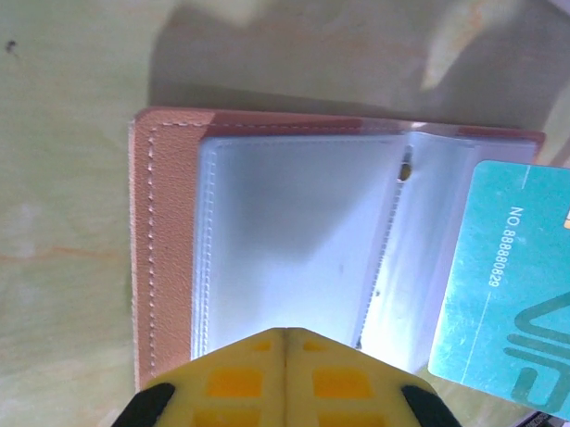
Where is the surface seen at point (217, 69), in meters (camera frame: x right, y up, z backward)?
(-0.014, 0.030, -0.077)

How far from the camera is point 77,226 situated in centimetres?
7.5

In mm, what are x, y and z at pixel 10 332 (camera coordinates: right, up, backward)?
(-58, -25, -76)

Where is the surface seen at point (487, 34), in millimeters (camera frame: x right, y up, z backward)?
(65, 58, -116)

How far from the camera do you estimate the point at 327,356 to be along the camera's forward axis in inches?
2.96

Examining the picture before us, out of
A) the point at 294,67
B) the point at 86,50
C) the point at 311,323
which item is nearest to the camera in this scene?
the point at 86,50

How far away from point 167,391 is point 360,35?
0.090m

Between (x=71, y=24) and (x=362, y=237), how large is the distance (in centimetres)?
8.6

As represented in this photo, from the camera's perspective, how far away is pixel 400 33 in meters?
0.098

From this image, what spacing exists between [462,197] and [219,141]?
0.087m

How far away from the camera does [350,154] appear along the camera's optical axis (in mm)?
94

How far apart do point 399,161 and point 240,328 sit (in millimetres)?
66

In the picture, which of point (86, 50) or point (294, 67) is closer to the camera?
point (86, 50)

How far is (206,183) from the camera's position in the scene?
77 mm

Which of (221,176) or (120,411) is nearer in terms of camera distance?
(221,176)

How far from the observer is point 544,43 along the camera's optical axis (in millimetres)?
134

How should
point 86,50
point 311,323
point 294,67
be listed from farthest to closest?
point 311,323 → point 294,67 → point 86,50

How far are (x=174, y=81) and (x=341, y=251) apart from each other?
6.3cm

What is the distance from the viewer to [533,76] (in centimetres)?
13.8

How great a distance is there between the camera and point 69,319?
81 millimetres

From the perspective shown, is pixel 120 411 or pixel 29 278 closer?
pixel 29 278

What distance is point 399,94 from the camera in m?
0.107

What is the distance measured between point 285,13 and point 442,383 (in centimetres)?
22.0
